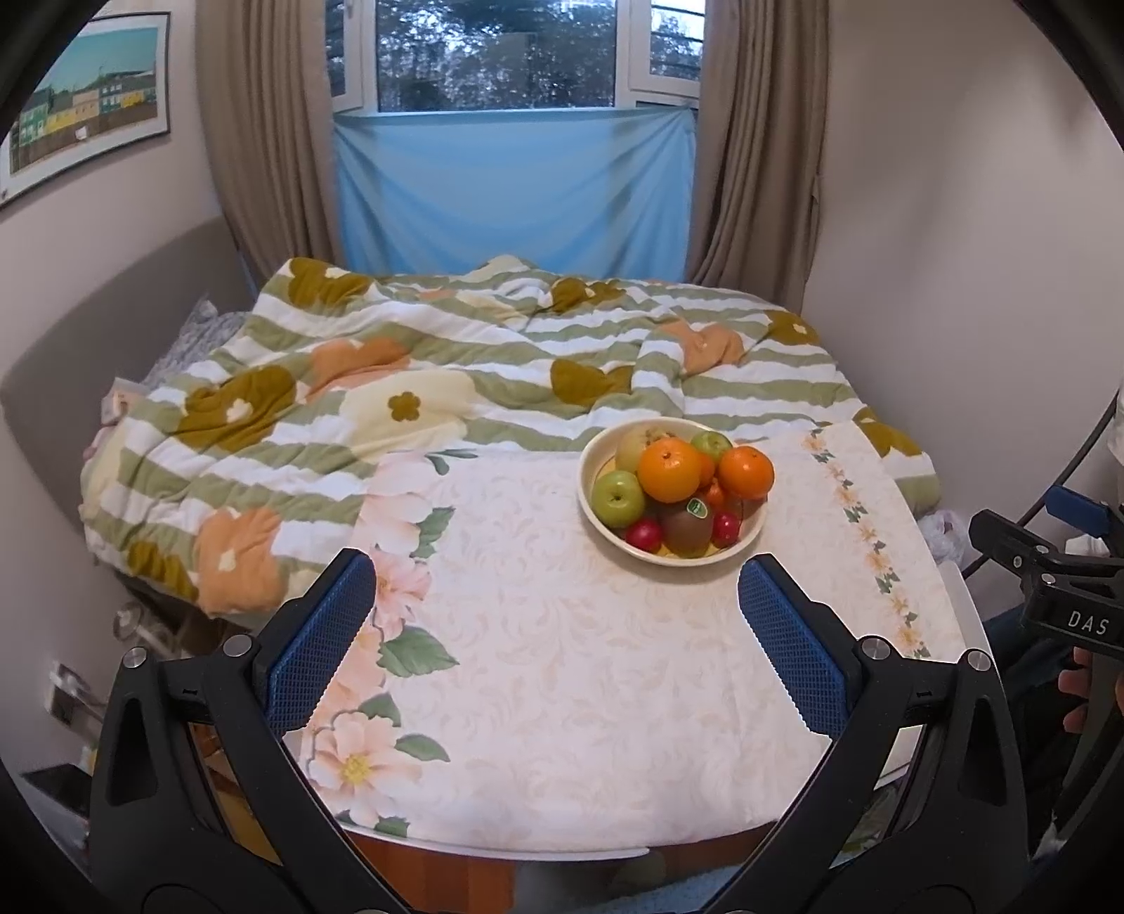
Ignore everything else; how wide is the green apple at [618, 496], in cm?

4.8 centimeters

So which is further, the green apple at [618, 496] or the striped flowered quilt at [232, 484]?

The striped flowered quilt

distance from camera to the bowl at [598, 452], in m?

0.472 meters

